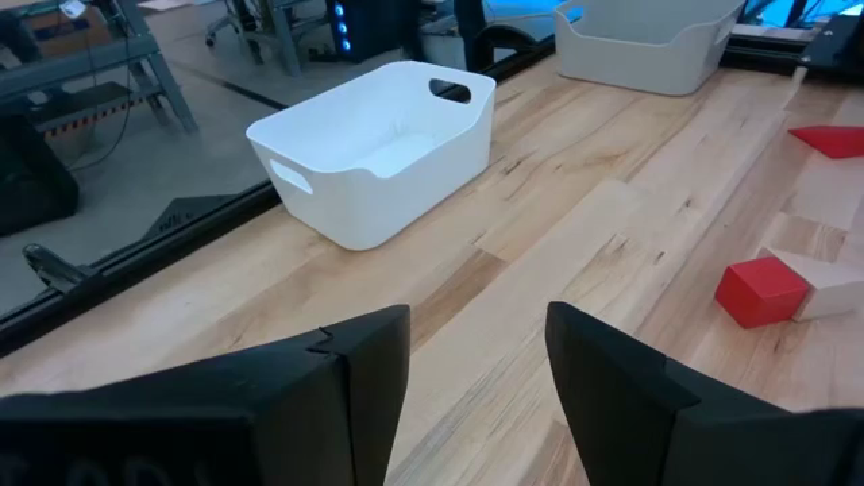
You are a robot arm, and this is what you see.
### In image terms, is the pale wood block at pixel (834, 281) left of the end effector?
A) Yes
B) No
B)

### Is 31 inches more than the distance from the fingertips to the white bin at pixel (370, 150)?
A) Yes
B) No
A)

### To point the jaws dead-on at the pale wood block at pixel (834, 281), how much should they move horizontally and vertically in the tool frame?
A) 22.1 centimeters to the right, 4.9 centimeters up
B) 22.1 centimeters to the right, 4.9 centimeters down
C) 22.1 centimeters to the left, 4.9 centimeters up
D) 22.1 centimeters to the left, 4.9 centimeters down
B)

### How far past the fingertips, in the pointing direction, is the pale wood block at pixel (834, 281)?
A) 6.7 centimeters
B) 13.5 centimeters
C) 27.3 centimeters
B)

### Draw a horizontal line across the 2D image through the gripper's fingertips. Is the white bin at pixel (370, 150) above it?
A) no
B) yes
B)

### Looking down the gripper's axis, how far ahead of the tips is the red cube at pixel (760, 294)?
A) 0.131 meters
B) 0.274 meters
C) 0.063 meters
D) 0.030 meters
A)

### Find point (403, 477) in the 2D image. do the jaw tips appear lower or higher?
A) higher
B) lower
A)

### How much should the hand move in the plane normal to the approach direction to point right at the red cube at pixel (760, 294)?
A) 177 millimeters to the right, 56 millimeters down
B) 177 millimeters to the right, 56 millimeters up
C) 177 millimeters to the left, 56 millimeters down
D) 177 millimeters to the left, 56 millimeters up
A)

